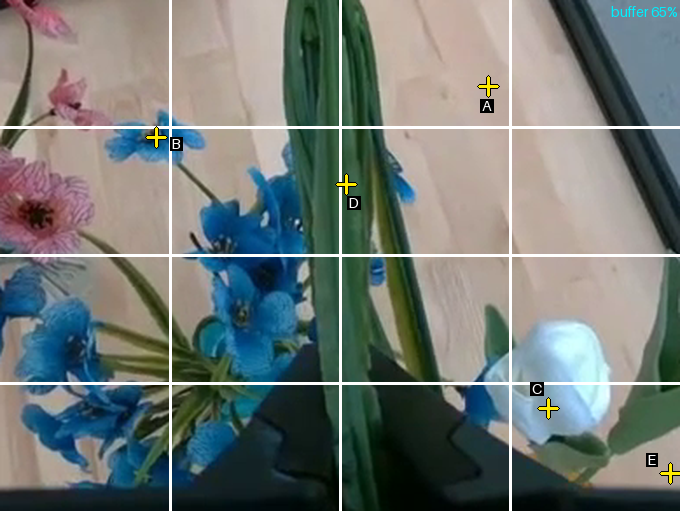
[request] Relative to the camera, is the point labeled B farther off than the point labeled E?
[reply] no
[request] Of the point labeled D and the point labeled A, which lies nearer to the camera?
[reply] the point labeled D
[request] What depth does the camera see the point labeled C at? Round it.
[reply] 16 cm
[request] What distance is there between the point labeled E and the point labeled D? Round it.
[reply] 46 cm
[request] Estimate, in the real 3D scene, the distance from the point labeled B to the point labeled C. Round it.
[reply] 15 cm
